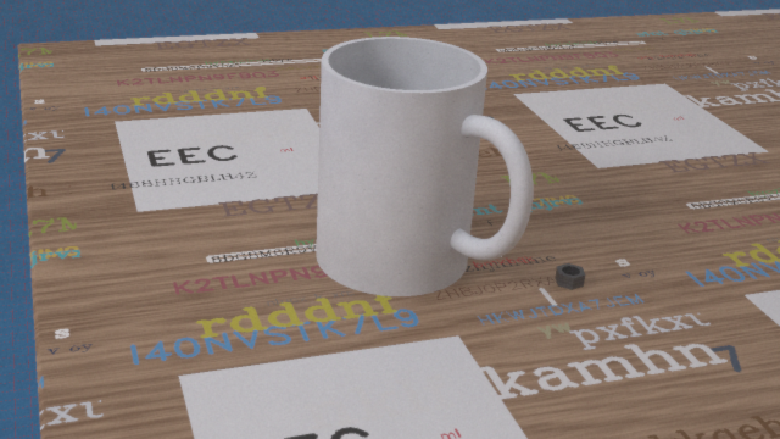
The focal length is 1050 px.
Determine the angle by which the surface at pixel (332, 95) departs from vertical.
approx. 0°
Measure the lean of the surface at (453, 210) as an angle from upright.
approx. 0°
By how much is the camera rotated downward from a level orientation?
approx. 28°
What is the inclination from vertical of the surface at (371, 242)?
approx. 0°
